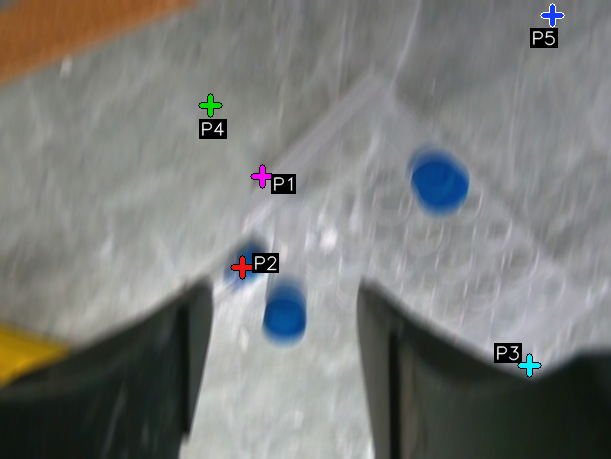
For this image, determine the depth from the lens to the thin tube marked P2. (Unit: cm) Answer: 21.2
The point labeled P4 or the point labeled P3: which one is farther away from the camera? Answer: point labeled P3
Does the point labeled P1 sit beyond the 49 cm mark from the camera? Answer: No
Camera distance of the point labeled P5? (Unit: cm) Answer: 17.3
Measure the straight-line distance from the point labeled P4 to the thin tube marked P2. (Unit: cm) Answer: 7.4
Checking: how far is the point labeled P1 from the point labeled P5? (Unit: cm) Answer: 13.1
